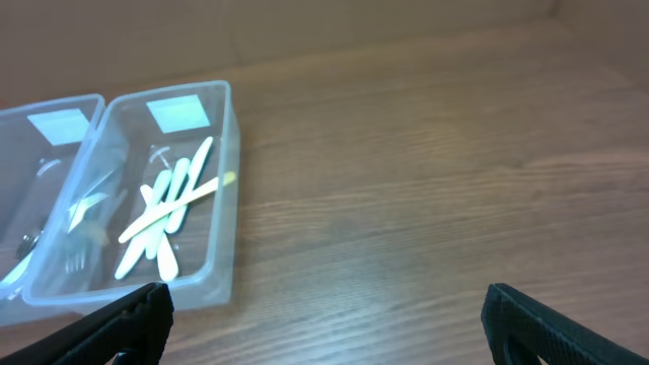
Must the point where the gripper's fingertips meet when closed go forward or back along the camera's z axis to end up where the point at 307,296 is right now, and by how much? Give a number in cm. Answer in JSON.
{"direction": "forward", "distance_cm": 28.4}

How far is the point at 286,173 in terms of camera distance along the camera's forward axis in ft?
1.63

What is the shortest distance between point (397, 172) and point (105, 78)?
25.12 inches

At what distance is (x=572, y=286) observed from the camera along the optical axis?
353 mm

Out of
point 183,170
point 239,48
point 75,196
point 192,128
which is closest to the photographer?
point 75,196

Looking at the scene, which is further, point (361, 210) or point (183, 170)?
point (183, 170)

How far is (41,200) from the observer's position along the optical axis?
51.8 centimetres

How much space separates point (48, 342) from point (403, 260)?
36.9cm

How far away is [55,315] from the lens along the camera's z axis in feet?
1.30

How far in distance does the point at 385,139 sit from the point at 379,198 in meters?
0.11

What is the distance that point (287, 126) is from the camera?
563 millimetres

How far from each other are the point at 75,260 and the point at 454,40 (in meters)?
0.74

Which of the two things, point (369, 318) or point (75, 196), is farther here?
point (75, 196)

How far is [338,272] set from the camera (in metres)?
0.39

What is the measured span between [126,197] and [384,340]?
1.391 ft

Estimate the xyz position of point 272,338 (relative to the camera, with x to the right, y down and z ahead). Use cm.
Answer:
(-5.3, 17.0, 35.5)

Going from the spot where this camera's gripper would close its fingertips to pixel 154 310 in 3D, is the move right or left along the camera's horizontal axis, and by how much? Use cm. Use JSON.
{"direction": "left", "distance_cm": 4.5}

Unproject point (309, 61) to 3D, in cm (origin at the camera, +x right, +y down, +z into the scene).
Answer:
(-2.4, -24.7, 67.7)

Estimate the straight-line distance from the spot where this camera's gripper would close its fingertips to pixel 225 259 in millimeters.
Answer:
304

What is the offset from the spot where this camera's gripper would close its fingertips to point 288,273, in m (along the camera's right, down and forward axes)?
(-0.040, 0.077, 0.304)

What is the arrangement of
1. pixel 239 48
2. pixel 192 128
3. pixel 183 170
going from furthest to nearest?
pixel 239 48 > pixel 192 128 > pixel 183 170

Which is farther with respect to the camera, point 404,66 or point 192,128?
point 404,66

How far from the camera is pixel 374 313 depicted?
35.8 cm

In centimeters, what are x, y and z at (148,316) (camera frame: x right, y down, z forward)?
(-4.5, 3.5, 8.4)

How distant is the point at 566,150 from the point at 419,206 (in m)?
0.24

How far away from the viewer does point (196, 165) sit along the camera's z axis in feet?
1.68

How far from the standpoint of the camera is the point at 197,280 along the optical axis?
311mm
